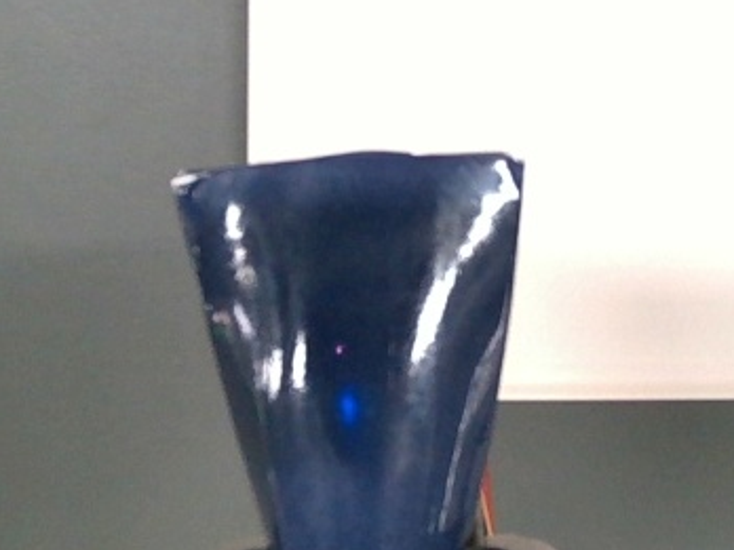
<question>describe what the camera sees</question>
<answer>A shiny dark blue object, wide at the top and narrower at the bottom, stands in front of a grey surface with a bright white panel at the upper right.</answer>
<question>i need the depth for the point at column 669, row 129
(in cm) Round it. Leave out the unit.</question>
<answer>40</answer>
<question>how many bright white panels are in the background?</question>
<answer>just one</answer>
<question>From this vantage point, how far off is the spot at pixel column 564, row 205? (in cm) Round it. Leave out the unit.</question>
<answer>41</answer>
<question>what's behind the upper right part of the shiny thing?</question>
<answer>A bright white panel is behind it.</answer>
